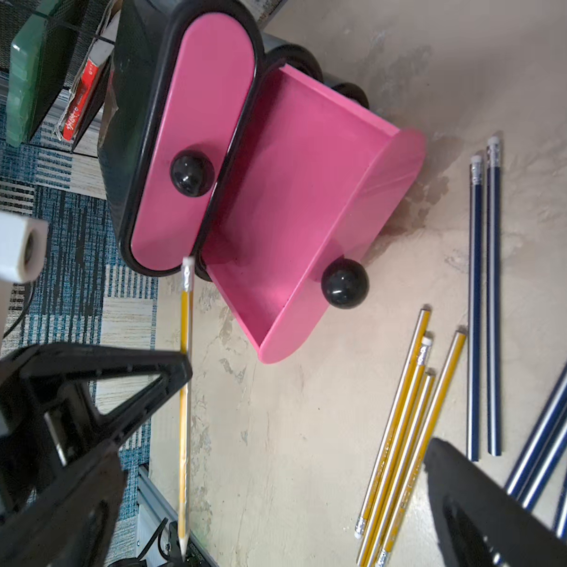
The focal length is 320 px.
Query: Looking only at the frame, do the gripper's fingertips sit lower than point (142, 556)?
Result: no
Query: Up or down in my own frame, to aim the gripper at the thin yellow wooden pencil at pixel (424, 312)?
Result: down
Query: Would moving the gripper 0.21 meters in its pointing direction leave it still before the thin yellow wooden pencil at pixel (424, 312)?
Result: no
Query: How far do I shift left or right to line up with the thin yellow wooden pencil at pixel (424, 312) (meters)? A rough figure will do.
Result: 0.11 right
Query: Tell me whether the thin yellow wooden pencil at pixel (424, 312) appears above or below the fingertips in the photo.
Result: above
